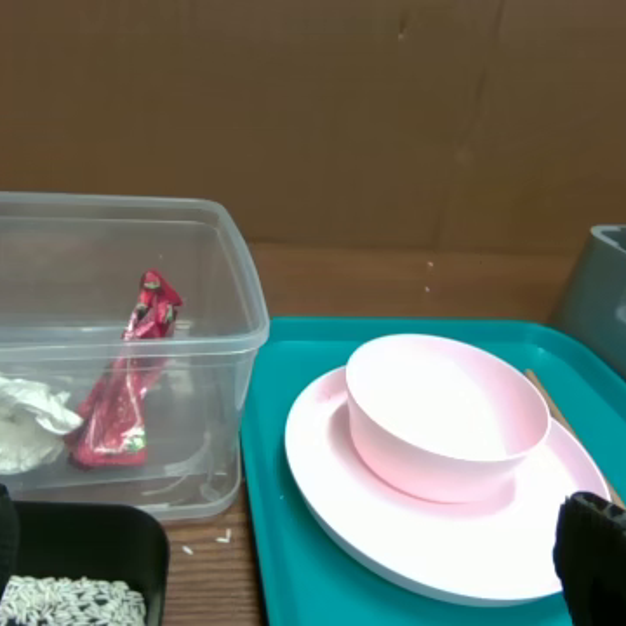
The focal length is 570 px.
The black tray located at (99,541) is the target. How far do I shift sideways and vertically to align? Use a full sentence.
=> Getting the TCP in line with the black tray located at (99,541) takes 0.082 meters left and 0.126 meters down.
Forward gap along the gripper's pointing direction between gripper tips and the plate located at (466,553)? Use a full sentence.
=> Along the gripper's pointing direction, the plate lies ahead of the fingertips by 0.134 meters.
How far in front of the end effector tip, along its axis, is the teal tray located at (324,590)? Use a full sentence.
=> The approach-axis offset between the TCP and the teal tray located at (324,590) is 0.112 meters.
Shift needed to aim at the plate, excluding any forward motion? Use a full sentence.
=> The alignment correction needed for the plate in the gripper frame is 0.092 meters right and 0.165 meters down.
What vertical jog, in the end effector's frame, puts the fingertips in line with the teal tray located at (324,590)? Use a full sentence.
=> In the wrist camera image, the vertical offset of the teal tray located at (324,590) from the gripper's pointing line is 0.164 meters down.
